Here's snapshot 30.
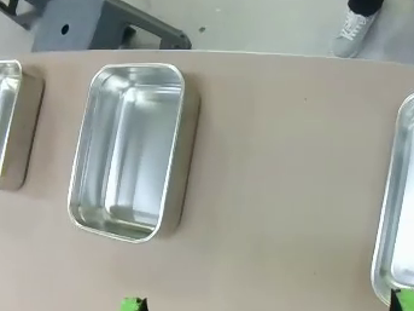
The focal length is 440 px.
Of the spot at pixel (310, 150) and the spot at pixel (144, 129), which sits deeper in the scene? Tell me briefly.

The spot at pixel (144, 129) lies farther out.

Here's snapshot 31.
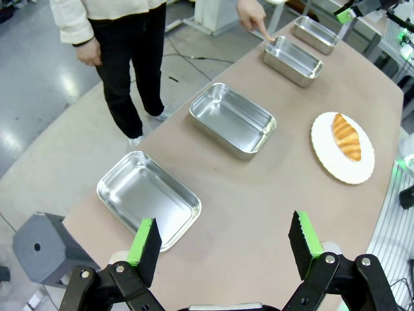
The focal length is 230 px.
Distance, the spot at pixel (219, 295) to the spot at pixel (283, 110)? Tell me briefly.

That's roughly 48.9 cm.

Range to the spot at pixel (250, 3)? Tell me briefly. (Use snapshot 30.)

About 153.0 cm from the camera.

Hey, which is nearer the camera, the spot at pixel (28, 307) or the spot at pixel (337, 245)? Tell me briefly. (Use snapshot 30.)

The spot at pixel (337, 245) is nearer the lens.

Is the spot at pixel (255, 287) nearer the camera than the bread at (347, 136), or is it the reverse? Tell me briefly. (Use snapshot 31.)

I'd say the spot at pixel (255, 287).

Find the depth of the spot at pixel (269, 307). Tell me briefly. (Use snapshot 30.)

It's 41.5 cm away.

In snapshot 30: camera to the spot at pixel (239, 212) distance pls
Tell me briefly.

44.6 cm from the camera.

